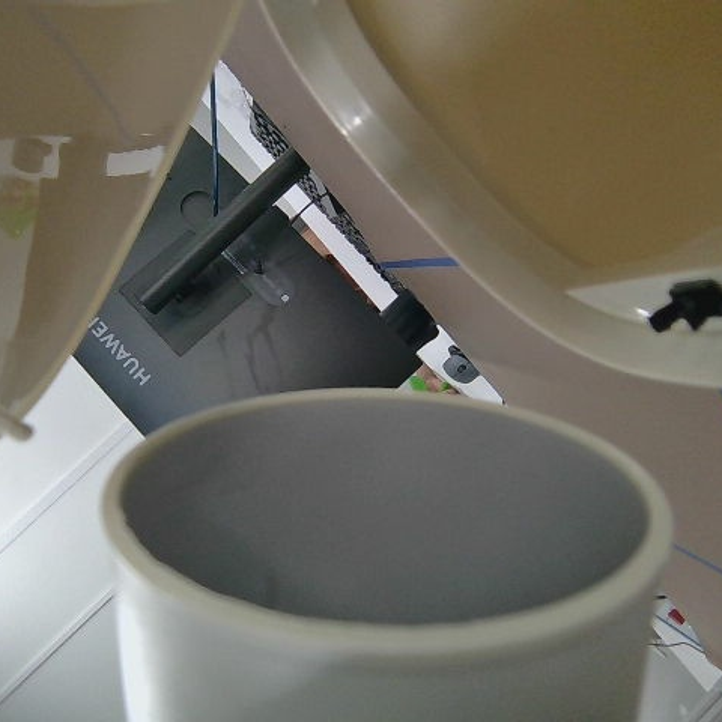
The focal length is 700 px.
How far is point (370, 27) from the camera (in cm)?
16.9
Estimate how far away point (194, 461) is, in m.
0.139
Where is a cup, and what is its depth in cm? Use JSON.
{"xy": [379, 602], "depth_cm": 14.8}
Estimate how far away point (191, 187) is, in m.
0.912
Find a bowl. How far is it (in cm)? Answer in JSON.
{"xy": [531, 136], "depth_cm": 16.7}
